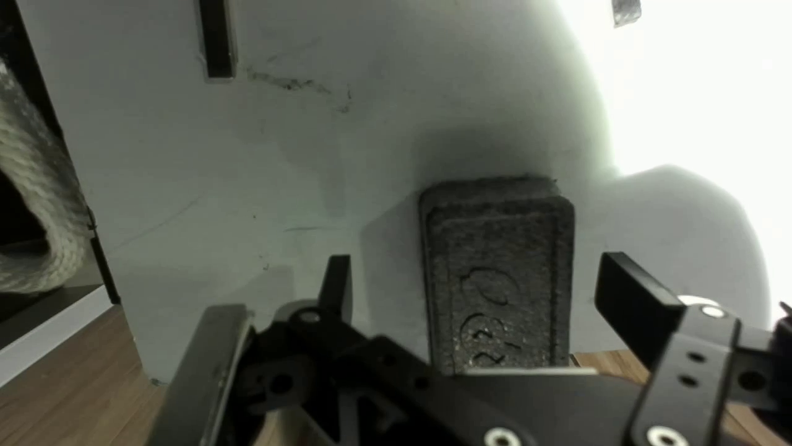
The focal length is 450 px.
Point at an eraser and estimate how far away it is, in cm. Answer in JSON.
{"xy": [505, 247], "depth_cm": 15.2}
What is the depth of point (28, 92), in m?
0.202
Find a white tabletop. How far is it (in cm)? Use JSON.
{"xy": [310, 173], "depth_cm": 18.1}
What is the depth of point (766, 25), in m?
0.155
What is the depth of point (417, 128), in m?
0.173
